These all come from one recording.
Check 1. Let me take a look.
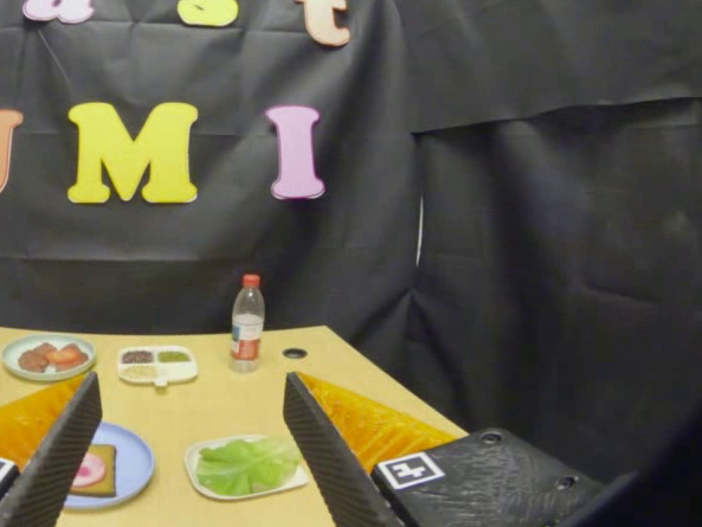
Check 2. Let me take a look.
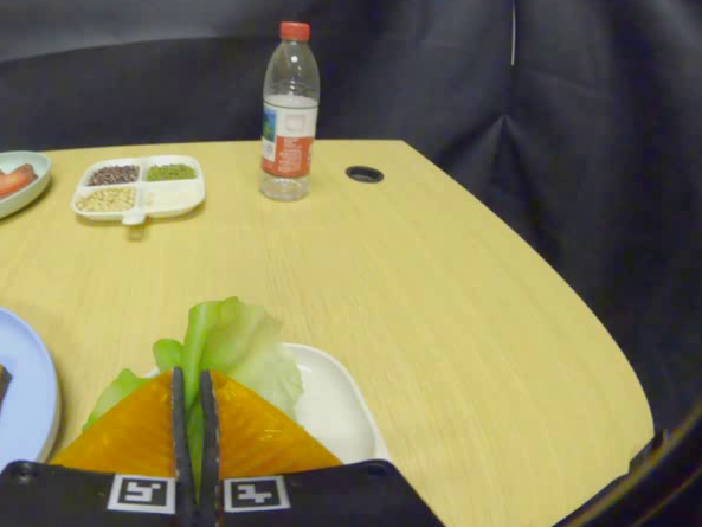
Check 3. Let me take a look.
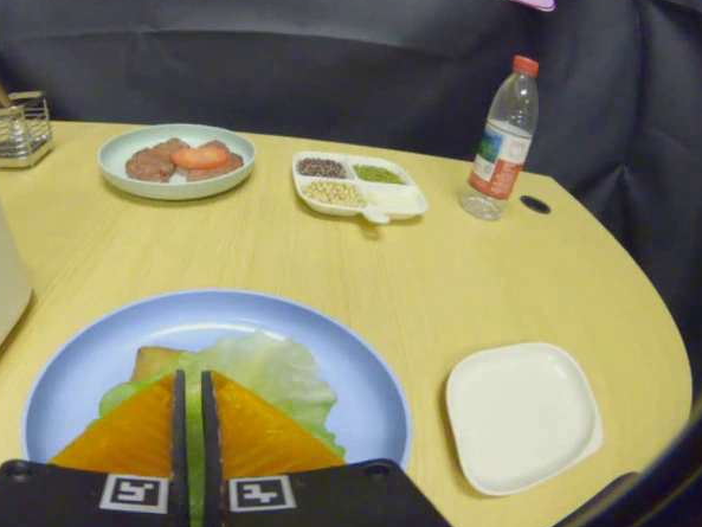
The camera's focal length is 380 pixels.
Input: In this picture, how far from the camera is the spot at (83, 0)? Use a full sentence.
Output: Seen from the camera, the spot at (83, 0) lies at a depth of 16.4 in.
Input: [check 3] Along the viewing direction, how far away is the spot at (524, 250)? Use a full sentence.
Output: From the lens, the spot at (524, 250) is about 17.4 in away.
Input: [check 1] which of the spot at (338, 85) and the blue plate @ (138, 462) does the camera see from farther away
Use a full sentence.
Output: Of the two, the spot at (338, 85) and the blue plate @ (138, 462), the farther is the spot at (338, 85).
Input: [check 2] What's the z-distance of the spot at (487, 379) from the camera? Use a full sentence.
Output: The camera sees the spot at (487, 379) at a depth of 10.5 in.
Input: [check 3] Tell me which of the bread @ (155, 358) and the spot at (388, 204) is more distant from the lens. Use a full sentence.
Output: Looking at the bread @ (155, 358) and the spot at (388, 204), the one further back is the spot at (388, 204).
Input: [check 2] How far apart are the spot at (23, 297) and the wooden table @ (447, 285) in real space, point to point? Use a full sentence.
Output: The distance from the spot at (23, 297) to the wooden table @ (447, 285) is 15.1 in.
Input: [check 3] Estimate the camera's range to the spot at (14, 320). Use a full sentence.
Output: The spot at (14, 320) has a depth from the camera of 7.0 in.
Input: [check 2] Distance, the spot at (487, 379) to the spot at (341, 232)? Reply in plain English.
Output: Straight-line distance, the spot at (487, 379) to the spot at (341, 232): 9.2 in.
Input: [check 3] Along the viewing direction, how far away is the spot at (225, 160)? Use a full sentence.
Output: The z-distance from the camera to the spot at (225, 160) is 17.2 in.
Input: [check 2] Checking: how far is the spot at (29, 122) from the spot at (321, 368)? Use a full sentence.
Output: A straight line from the spot at (29, 122) to the spot at (321, 368) would be 29.2 in long.
